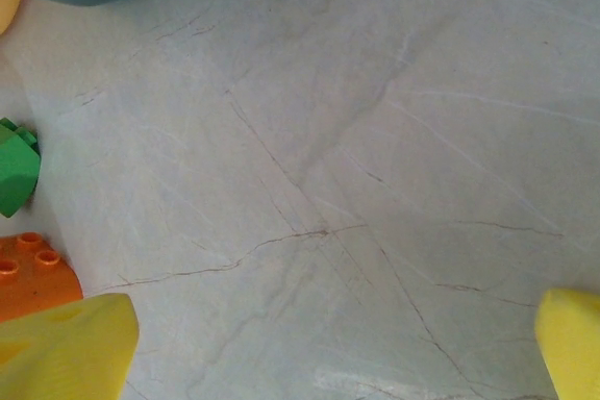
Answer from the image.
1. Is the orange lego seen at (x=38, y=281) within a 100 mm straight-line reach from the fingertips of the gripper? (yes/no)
no
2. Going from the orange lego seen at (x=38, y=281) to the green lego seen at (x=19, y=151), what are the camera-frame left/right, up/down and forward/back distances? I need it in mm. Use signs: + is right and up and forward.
(-20, +55, +16)
